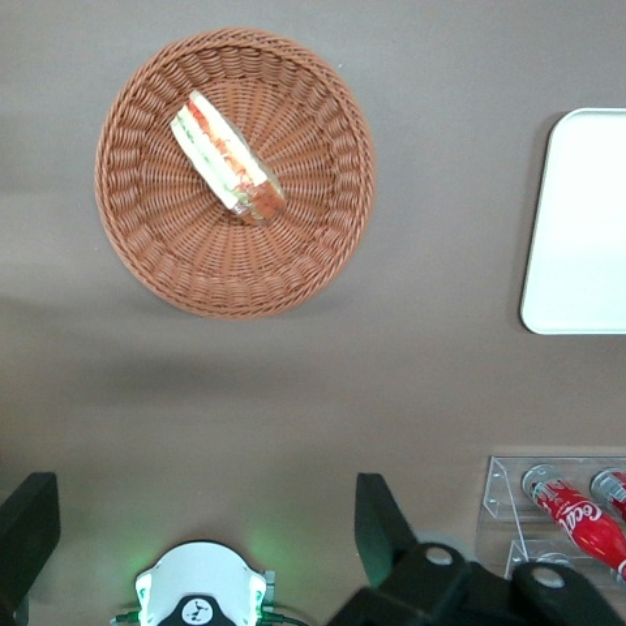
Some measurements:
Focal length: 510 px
**Question:** Gripper pointing at the basket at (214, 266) with under 2 cm of offset from its axis? Reply YES or NO.
**Answer:** NO.

**Question:** Along the gripper's forward direction, how far do the fingertips have left to the basket? Use centimetres.
**Answer:** 44.5 cm more.

